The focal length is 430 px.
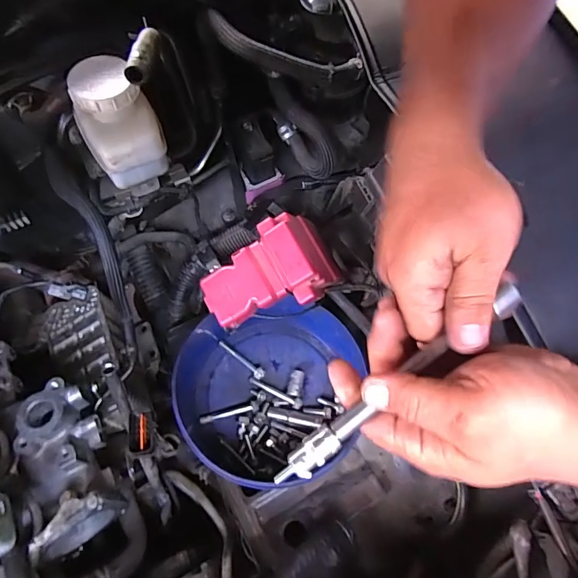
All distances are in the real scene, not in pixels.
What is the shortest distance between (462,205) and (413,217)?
25 millimetres

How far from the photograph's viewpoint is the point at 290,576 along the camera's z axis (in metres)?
0.40

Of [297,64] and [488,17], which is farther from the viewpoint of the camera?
[297,64]

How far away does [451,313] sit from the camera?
9.60 inches

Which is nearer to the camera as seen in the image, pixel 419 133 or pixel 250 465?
pixel 419 133

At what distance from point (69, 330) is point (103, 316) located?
0.05 meters

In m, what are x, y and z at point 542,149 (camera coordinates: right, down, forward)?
(0.200, -0.111, 0.340)

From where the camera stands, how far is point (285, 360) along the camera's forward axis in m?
0.53

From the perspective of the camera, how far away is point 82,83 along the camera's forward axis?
1.158 feet

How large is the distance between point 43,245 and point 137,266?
0.16 m

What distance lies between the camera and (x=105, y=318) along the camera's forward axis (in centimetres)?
59.1

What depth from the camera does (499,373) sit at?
209mm

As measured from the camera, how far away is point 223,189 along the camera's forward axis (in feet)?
2.16

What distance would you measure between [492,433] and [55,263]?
74.1cm

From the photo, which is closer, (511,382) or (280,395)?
(511,382)

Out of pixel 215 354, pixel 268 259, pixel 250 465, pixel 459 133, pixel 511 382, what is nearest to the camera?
pixel 511 382

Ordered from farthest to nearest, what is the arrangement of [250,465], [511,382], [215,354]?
[215,354] → [250,465] → [511,382]

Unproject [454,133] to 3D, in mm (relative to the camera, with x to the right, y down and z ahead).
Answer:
(91, -86, 237)

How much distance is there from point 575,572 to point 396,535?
0.554 ft

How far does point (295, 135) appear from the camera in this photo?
525mm

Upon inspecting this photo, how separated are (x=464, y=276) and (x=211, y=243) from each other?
1.184 feet

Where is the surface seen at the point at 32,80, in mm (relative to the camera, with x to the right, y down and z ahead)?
(-249, -203, 413)

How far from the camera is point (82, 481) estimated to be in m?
0.41
